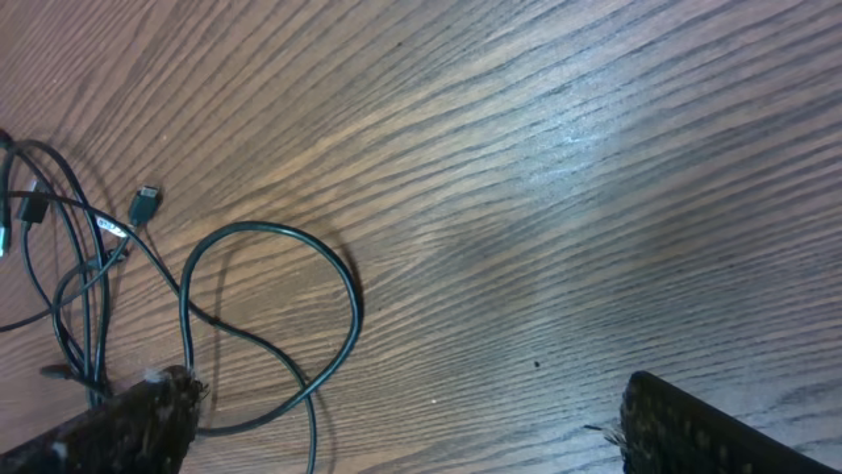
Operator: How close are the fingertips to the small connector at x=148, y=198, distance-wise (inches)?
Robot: 9.8
